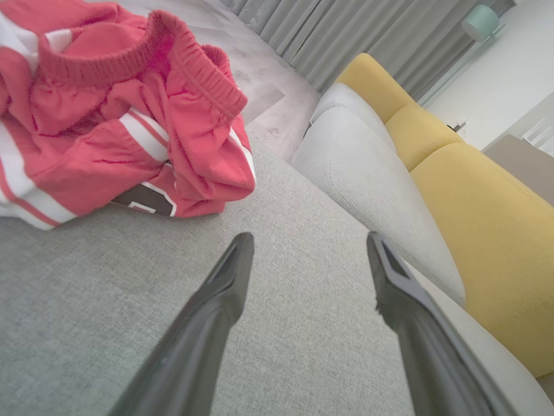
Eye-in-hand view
1. What depth would a depth sensor at the camera report for the point at 266,201?
About 32 centimetres from the camera.
2. What's farther from the viewpoint: the garment located at 90,109 or the point at 431,170?
The point at 431,170 is further.
3. depth from camera for the point at 531,163
128 centimetres, roughly.
4. How much distance lies between the point at 397,25 and the garment located at 90,109, point to point?
Roughly 375 centimetres in a straight line.
5. In this image, is the point at 505,35 over 120 centimetres away from the camera?
yes
